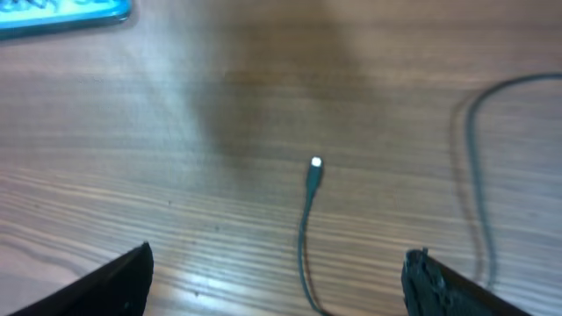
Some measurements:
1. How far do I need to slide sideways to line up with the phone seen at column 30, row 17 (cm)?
30.7 cm to the left
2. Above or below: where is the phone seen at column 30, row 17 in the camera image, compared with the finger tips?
above
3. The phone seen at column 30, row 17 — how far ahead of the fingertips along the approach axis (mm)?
around 313 mm
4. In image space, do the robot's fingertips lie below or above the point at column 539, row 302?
above
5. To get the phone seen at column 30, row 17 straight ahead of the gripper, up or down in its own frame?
up
